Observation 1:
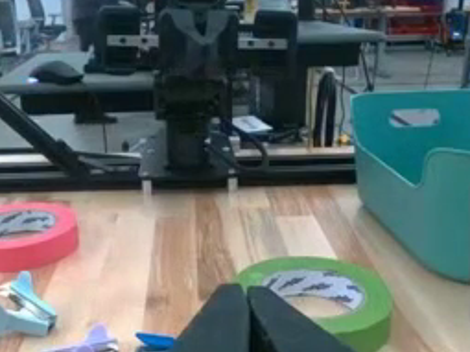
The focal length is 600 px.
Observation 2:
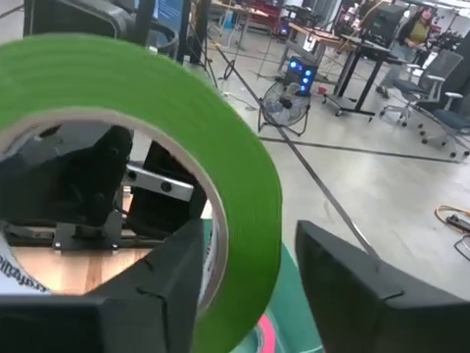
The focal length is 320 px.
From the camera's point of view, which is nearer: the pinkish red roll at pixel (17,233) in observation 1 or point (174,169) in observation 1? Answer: pinkish red roll at pixel (17,233) in observation 1
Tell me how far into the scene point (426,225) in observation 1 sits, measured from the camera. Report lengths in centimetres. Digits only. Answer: 52
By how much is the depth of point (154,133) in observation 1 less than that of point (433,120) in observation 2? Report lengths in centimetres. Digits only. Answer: 417
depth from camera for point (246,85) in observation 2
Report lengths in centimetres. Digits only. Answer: 445
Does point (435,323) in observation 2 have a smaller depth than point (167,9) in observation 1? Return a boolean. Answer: true
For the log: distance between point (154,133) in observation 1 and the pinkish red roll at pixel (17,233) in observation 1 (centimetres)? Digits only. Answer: 29
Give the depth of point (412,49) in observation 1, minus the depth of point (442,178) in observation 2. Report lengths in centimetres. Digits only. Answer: 135
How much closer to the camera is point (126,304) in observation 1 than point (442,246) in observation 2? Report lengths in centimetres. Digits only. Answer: 210
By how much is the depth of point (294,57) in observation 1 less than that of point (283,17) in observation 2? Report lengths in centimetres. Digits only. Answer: 441
